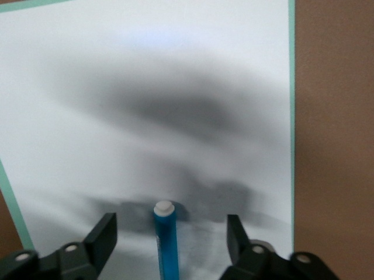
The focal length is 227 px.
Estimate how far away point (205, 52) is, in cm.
14.2
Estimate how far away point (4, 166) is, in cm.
16.9
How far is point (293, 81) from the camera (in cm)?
14.5
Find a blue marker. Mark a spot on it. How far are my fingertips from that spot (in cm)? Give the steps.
Where the fingertips would meet: pixel (173, 223), depth ≈ 16.4 cm
Blue marker: pixel (166, 245), depth ≈ 16.6 cm
Forward = object depth − fingertip depth = 16.6 − 16.4 = 0.2 cm
Right of the fingertips ≈ -0.5 cm
Down from the fingertips ≈ 1.7 cm
Straight-line distance = √(forward² + right² + down²) = √(0.2² + (-0.5)² + 1.7²) = 1.8 cm
